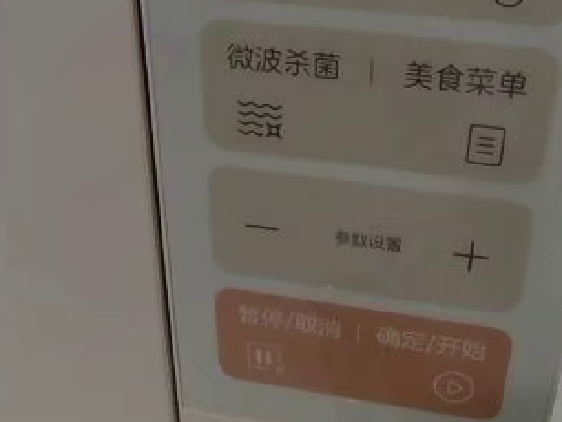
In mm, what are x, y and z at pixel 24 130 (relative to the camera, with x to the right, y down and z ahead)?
(-50, -16, 147)

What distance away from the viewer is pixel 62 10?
0.135 m

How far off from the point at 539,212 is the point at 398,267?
0.028m

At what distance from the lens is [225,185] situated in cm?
13.9

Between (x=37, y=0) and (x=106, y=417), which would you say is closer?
(x=37, y=0)

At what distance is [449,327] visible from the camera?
13.7 cm

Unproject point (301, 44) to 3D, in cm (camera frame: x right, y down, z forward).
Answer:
(0.4, -2.8, 12.3)

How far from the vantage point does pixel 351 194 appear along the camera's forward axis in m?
0.132

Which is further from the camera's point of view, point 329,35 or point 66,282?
point 66,282

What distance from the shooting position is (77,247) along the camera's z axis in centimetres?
15.3

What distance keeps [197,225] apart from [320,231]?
25 millimetres

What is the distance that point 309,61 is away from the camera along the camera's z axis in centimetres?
12.4

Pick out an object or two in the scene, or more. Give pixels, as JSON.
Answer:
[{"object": "orange key", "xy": [362, 349]}]

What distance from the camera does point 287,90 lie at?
127 mm

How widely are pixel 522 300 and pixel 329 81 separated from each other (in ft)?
0.177

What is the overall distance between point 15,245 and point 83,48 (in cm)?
4.7

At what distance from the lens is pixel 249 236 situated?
14.2 centimetres

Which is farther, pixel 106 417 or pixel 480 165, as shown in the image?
pixel 106 417
